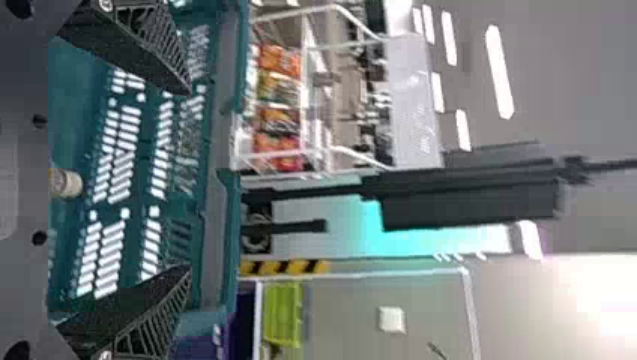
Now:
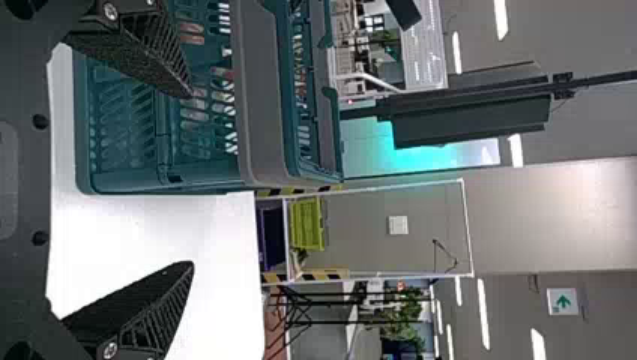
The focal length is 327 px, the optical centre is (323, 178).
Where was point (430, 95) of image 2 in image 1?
[422, 174]
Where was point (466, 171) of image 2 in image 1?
[471, 259]
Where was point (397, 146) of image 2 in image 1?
[385, 228]
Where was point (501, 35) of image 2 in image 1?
[505, 115]
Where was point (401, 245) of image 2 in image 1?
[392, 346]
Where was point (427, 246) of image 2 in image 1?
[424, 352]
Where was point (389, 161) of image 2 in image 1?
[379, 243]
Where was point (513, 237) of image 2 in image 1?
[529, 345]
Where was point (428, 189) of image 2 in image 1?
[426, 278]
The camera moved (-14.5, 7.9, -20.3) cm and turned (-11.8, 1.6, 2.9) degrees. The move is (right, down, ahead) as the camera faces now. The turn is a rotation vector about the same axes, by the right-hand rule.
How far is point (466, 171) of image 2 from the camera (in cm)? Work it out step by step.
Match in image 1: (471, 259)
Lens distortion: small
Without the rotation = (471, 259) rotated by (11.8, -1.6, -2.9) degrees = (458, 183)
Disparity in y = 183 - 171 = 12 px
Pixels from centre = 183 - 178 = 5 px
Depth = (focal length · move down - pixels from centre · move ahead) / disparity = (327 · 7.9 - 5 · (-20.3)) / 12 = (2583.3 - (-101.5)) / 12 = 2684.8 / 12 = 223.7 cm
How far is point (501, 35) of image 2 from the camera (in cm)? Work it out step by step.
Match in image 1: (505, 115)
Lens distortion: small
Without the rotation = (505, 115) rotated by (11.8, -1.6, -2.9) degrees = (500, 33)
Disparity in y = 33 - 35 = -2 px, too small to triangulate
Depth ≈ 407.2 cm
